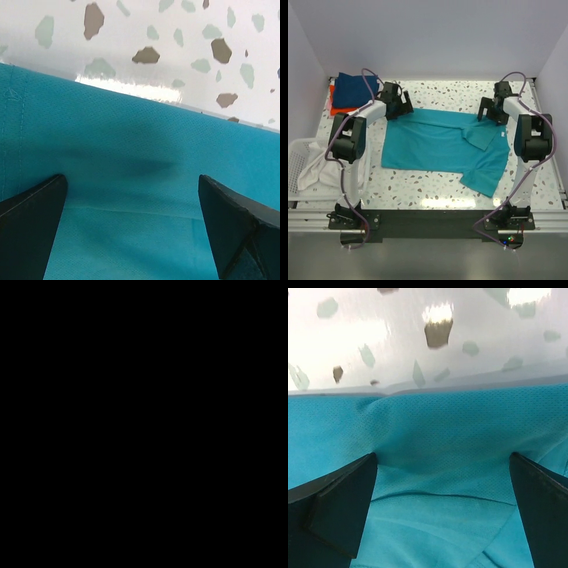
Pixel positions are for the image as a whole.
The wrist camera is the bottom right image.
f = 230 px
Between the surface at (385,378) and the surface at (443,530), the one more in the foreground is the surface at (385,378).
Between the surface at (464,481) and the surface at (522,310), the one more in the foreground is the surface at (522,310).
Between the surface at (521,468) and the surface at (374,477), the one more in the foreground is the surface at (521,468).
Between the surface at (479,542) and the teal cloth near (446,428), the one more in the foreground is the teal cloth near (446,428).
